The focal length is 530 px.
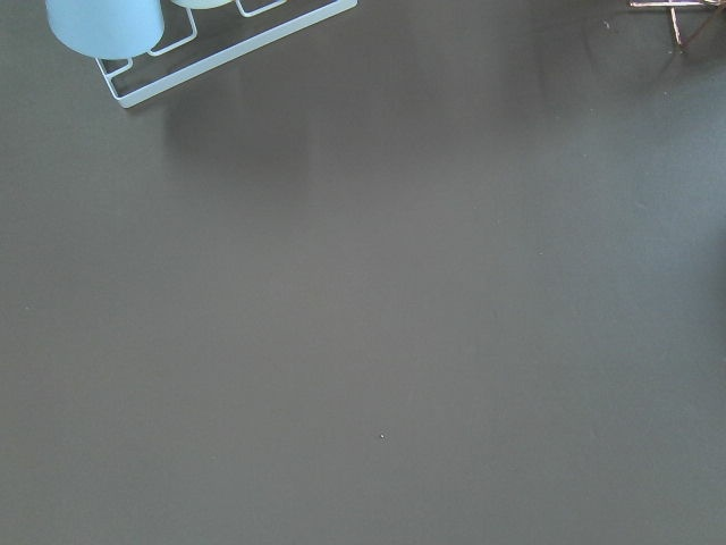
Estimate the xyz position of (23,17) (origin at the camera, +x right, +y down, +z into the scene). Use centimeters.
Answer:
(-30.7, -23.3, 47.3)

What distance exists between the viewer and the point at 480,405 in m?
0.41

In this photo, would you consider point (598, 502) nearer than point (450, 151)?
Yes

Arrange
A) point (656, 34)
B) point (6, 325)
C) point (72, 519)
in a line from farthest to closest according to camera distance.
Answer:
point (656, 34) > point (6, 325) > point (72, 519)

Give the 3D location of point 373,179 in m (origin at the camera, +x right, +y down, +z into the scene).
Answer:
(0.009, -0.080, 0.444)

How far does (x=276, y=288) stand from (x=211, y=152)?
131 mm

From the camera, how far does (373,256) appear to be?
1.411 ft

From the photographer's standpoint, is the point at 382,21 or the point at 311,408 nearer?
the point at 311,408

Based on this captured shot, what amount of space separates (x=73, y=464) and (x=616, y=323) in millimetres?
433

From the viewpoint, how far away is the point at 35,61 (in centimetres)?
46.4

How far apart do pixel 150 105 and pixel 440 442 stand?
370 mm

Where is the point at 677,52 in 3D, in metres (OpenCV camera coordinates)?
(0.281, -0.199, 0.469)

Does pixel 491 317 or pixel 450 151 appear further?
pixel 450 151

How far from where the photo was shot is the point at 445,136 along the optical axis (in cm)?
45.2

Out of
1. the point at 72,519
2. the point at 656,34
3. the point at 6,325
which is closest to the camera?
the point at 72,519

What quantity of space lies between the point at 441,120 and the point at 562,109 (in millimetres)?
105

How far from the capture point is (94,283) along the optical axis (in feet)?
1.39

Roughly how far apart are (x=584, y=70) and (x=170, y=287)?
0.40m

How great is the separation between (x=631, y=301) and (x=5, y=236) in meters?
0.51

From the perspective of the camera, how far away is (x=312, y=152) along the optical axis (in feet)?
1.47

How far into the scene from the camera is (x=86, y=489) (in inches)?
15.43

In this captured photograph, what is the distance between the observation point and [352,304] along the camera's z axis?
422 mm

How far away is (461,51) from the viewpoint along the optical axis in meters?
0.47
